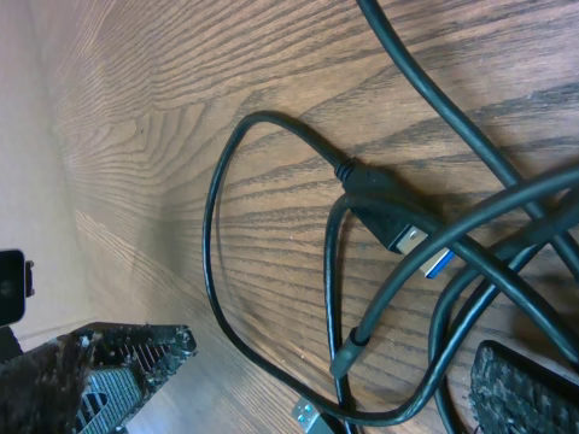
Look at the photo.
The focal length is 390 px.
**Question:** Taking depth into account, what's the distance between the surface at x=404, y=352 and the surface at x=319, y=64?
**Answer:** 104 millimetres

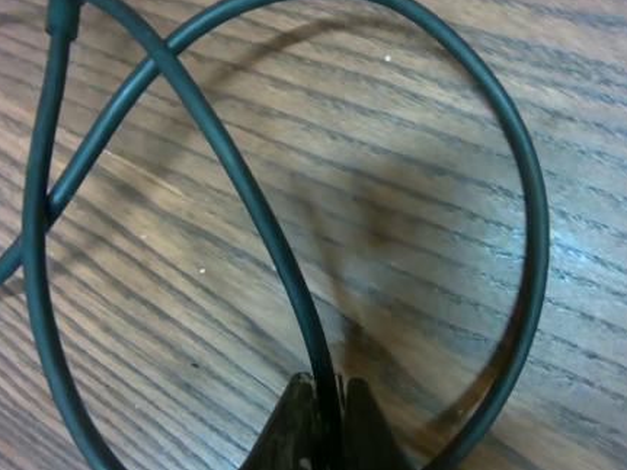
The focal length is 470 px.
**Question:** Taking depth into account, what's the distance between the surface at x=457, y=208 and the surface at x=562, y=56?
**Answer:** 44 millimetres

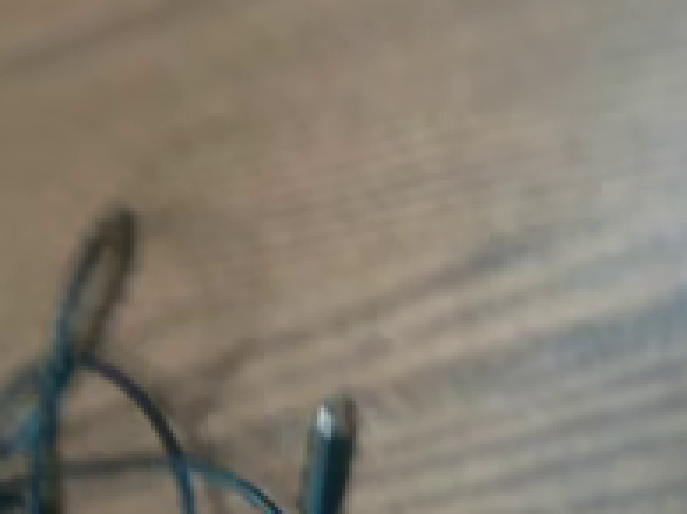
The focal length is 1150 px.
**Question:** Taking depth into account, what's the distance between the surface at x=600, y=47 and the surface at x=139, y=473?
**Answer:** 177 millimetres

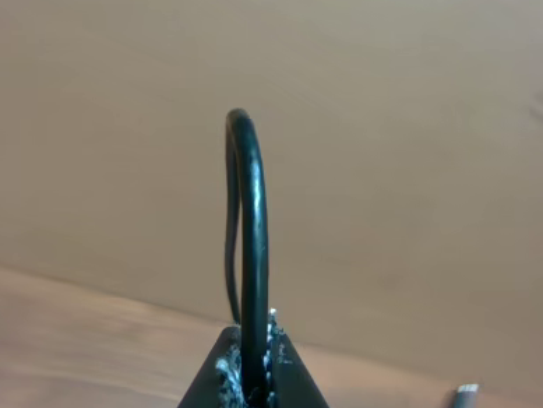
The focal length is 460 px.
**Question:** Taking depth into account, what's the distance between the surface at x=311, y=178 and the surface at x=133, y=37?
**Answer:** 302 millimetres

